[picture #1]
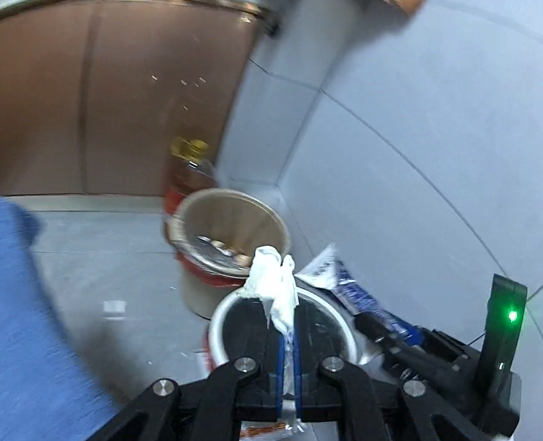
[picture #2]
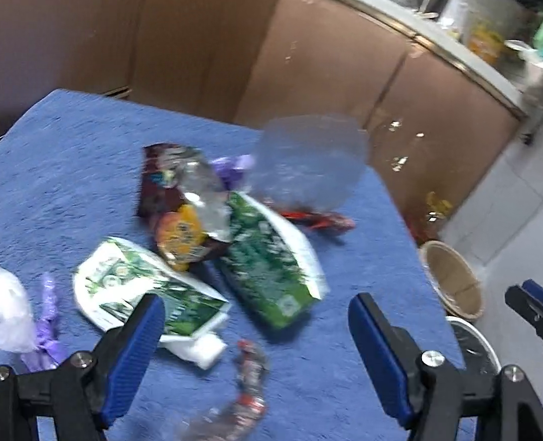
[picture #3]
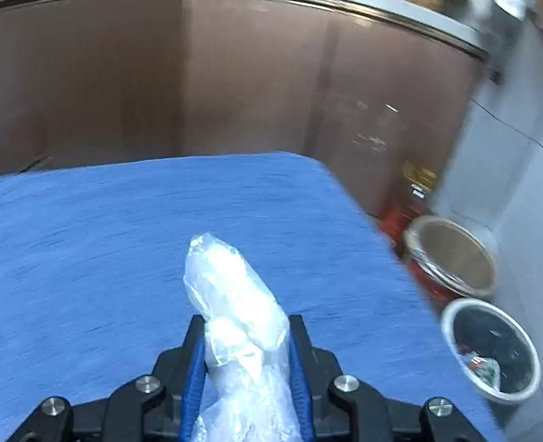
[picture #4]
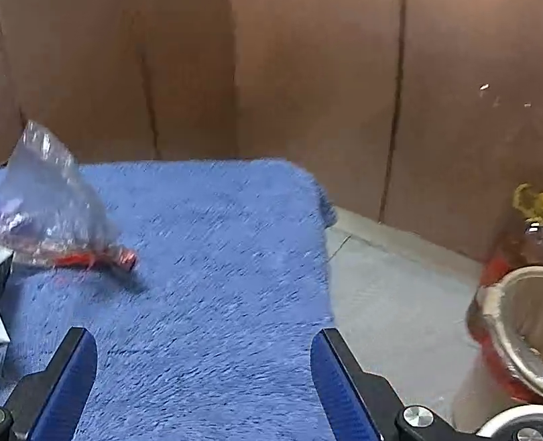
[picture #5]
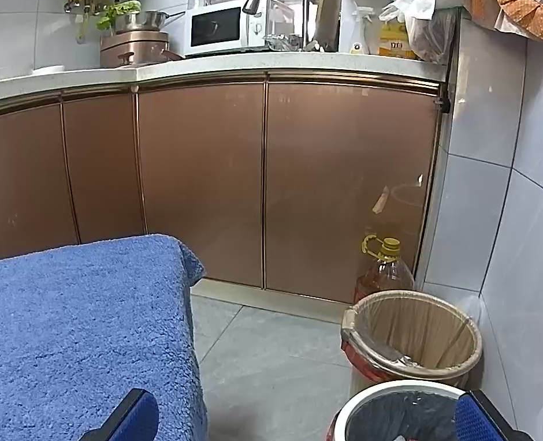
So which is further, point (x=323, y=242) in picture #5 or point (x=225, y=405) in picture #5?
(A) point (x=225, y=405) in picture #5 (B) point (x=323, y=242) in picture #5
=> (B) point (x=323, y=242) in picture #5
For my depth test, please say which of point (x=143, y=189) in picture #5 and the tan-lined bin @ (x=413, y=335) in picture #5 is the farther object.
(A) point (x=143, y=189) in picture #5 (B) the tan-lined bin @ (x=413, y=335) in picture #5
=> (A) point (x=143, y=189) in picture #5
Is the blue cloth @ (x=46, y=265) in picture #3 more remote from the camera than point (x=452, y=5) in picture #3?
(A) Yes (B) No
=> (B) No
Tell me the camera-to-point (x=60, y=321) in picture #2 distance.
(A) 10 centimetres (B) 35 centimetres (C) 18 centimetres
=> (C) 18 centimetres
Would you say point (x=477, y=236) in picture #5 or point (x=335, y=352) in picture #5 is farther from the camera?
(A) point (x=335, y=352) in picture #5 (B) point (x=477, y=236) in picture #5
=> (A) point (x=335, y=352) in picture #5
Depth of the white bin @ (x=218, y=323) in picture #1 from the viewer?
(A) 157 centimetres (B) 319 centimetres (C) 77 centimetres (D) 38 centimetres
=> (D) 38 centimetres
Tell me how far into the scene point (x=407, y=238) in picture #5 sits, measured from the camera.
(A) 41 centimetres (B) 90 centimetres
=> (B) 90 centimetres
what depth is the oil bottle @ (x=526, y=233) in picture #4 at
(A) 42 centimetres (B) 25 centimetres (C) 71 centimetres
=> (C) 71 centimetres
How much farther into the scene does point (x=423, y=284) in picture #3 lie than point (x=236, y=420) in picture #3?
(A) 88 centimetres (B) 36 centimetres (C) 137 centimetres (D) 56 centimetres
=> (D) 56 centimetres
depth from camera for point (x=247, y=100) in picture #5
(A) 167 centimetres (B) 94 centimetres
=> (B) 94 centimetres
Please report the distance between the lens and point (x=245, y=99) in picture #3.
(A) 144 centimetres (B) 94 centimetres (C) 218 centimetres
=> (B) 94 centimetres
